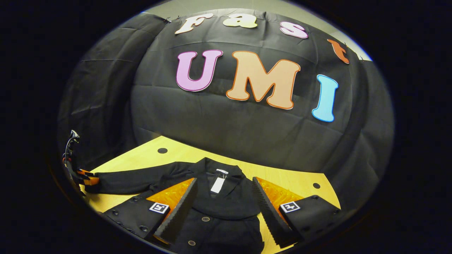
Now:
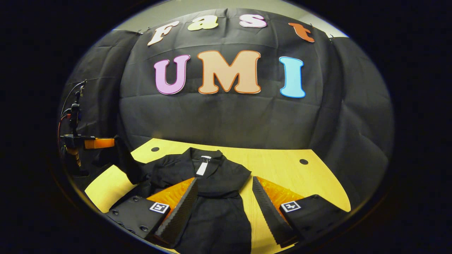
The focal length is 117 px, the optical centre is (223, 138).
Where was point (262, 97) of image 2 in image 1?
[293, 115]
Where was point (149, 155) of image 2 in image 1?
[155, 157]
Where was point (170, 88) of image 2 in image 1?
[192, 85]
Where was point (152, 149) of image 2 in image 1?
[158, 150]
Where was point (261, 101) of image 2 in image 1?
[290, 119]
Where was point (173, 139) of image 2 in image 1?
[184, 141]
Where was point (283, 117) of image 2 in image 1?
[307, 139]
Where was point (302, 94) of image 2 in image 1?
[331, 118]
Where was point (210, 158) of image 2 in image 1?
[227, 173]
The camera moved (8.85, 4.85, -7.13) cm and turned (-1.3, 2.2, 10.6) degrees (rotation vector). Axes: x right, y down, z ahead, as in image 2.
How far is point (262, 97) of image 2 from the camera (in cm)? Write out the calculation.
Match in image 1: (293, 115)
Lens distortion: too large to triangulate
Depth by eye: about 60.4 cm
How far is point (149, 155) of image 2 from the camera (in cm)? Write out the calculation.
Match in image 1: (155, 157)
Lens distortion: too large to triangulate
Depth by eye: about 55.2 cm
